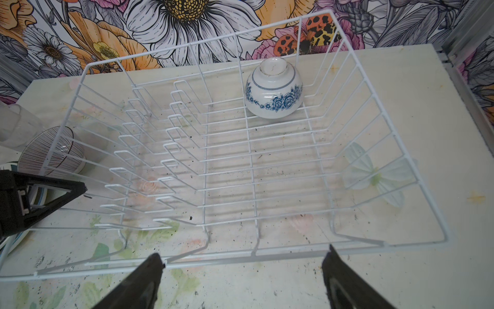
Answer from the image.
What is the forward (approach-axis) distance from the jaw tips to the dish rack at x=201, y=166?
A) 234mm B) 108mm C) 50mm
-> A
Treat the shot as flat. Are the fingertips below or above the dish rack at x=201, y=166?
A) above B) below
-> B
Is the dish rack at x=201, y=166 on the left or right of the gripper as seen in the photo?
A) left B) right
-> A
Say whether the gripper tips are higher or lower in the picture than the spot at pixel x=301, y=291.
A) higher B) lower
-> A
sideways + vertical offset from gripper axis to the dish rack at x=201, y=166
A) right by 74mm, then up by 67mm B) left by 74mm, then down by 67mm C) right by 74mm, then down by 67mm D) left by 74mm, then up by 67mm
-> B
